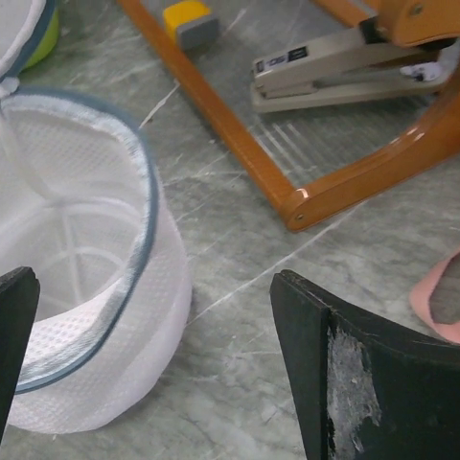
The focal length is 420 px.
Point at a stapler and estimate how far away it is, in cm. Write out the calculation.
Location: (333, 71)
Endpoints: (252, 73), (440, 50)
Size in the image = sqrt((440 - 252)^2 + (73 - 50)^2) = 189 px
True size: about 13.5 cm
Depth = focal length * true size / size in the image = 420 * 13.5 / 189 = 30.0 cm
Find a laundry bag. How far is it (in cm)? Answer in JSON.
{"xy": [8, 184], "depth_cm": 25.9}
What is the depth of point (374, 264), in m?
0.282
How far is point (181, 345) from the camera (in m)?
0.273
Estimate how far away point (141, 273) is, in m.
0.169
